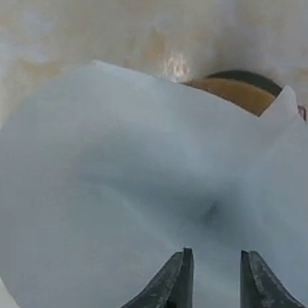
<question>What distance separates the spot at (52, 231) from the camera? Round it.</question>
<answer>~16 centimeters</answer>
<question>how much deeper in the frame is the spot at (180, 50) than the spot at (88, 256)
Round it.</question>
<answer>~19 centimeters</answer>
<question>Please report the distance between the lens and the spot at (219, 61). Round it.</question>
<answer>~34 centimeters</answer>
<question>When you look at this photo, can you tell me which of the two, the spot at (159, 4) or the spot at (82, 254), is positioned farther away from the camera that took it?</question>
<answer>the spot at (159, 4)</answer>
<question>Along the viewing direction, how far away is the spot at (297, 30)? Round it.</question>
<answer>~33 centimeters</answer>
<question>So how far is the spot at (52, 231) from the spot at (219, 61)? Round it.</question>
<answer>~22 centimeters</answer>
